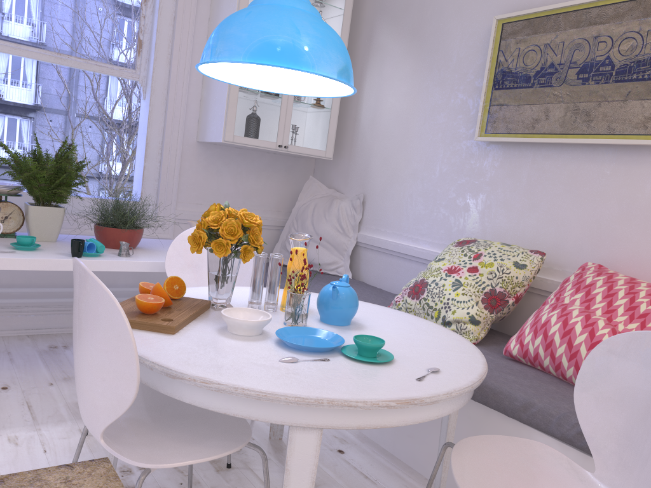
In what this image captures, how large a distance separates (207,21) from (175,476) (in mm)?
2756

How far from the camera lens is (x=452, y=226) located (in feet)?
10.2

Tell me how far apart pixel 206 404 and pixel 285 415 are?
18cm

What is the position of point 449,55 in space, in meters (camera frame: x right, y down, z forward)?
(0.70, -1.06, 3.18)

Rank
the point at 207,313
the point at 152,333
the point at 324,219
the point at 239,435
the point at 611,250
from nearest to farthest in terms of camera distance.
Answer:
the point at 239,435 → the point at 152,333 → the point at 207,313 → the point at 611,250 → the point at 324,219

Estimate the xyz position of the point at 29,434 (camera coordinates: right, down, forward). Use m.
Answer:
(-1.11, 0.72, 2.12)

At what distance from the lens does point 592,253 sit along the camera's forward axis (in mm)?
2458

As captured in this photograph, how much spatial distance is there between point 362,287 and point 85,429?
2082mm

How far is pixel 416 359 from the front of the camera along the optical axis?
157 centimetres

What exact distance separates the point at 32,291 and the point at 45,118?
11.9 feet

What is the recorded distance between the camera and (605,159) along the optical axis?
7.97 feet

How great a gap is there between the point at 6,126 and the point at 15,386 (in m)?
4.35

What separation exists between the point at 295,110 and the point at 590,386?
2.61 meters

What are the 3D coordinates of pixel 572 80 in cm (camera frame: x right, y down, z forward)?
(110, -73, 250)

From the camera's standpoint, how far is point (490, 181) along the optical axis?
2917 millimetres

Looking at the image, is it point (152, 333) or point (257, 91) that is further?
point (257, 91)

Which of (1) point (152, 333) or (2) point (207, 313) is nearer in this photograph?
(1) point (152, 333)

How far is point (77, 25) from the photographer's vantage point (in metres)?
3.30

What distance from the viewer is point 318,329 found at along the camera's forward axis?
1.67m

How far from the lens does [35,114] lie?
606 cm

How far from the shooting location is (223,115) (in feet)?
11.0

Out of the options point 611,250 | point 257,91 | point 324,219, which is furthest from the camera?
point 324,219
